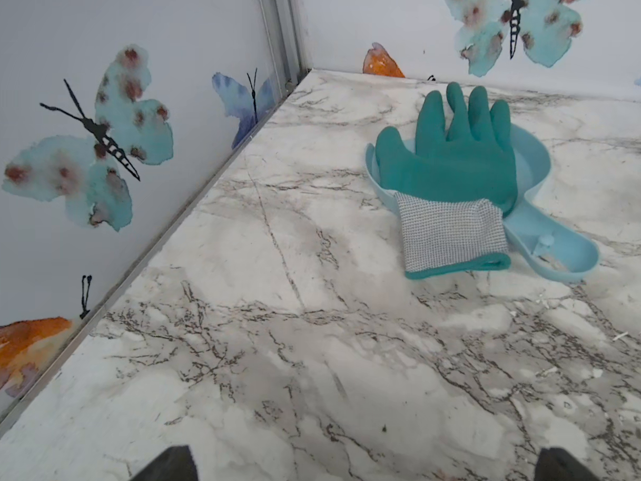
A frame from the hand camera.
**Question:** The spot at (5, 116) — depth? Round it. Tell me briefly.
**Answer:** Roughly 26 centimeters.

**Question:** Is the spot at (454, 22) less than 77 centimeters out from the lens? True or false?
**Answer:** true

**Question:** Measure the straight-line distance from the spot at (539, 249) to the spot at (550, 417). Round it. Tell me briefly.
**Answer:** Approximately 9 centimeters.

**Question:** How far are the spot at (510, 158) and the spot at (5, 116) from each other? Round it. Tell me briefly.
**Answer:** It's about 36 centimeters.

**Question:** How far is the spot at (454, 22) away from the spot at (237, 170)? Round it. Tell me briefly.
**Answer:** Around 29 centimeters, point to point.

